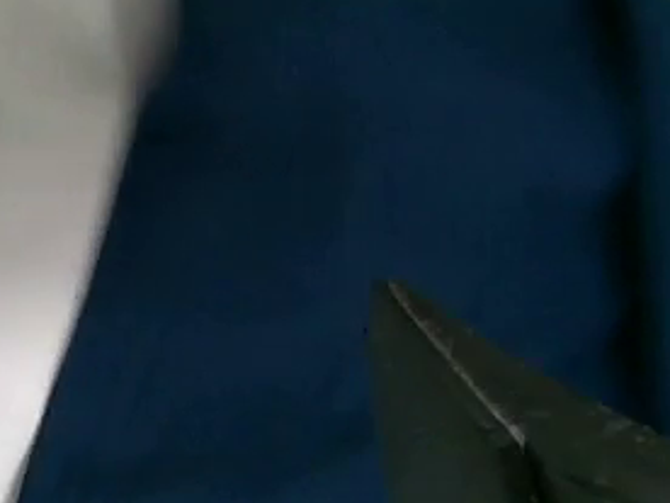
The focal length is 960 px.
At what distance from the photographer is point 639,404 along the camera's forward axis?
0.282 meters

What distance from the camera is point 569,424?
9.2 cm

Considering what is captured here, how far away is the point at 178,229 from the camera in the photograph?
0.673ft

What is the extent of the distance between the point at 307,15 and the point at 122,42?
3.6cm

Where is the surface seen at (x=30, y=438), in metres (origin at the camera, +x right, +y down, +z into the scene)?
(-0.077, 0.047, 0.236)

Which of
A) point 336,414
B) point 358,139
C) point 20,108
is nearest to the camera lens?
point 20,108

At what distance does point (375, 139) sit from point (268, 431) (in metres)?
0.088

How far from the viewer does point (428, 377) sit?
0.366 feet

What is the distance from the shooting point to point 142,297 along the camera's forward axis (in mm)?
213

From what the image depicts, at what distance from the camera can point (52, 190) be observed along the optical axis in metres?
0.189

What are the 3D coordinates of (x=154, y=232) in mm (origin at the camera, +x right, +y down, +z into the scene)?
(-39, -4, 203)

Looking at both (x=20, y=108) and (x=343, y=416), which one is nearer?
(x=20, y=108)

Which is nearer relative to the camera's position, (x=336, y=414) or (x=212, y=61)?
(x=212, y=61)

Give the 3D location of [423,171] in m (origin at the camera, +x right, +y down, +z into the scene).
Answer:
(0.019, -0.018, 0.219)

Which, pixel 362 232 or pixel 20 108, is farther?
pixel 362 232

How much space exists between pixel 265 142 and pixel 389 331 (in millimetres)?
75

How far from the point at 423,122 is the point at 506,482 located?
0.438ft

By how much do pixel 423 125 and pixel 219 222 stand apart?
4.9 cm

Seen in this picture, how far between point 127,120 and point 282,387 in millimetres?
90

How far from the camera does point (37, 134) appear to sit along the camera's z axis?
0.179 metres

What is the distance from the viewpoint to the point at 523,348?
0.855ft

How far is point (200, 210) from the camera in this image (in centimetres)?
20.3

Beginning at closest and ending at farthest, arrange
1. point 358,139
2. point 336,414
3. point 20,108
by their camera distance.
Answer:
point 20,108, point 358,139, point 336,414
